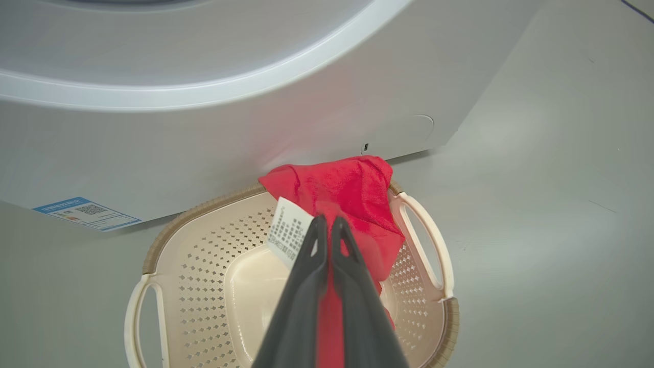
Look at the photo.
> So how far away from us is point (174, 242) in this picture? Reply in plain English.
About 25.8 cm.
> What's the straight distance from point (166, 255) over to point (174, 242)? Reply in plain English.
Roughly 1.5 cm.
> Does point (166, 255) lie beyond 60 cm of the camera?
no
